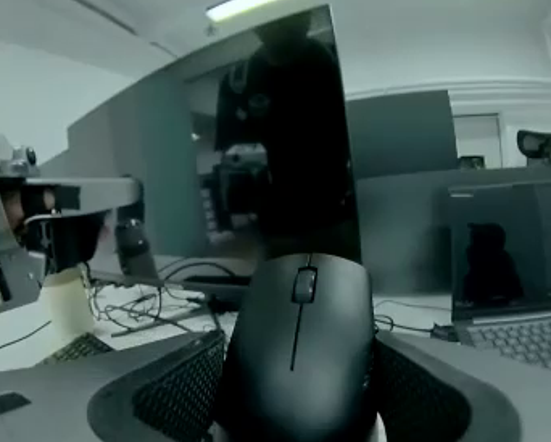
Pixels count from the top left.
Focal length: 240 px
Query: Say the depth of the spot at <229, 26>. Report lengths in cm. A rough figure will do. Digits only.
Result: 291
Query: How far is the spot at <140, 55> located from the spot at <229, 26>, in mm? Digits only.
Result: 1306
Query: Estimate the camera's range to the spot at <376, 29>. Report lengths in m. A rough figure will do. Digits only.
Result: 2.68
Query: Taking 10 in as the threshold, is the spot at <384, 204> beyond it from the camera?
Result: Yes.
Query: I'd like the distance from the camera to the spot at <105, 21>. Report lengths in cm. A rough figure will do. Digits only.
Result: 210
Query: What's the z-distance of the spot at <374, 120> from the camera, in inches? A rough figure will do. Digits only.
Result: 23
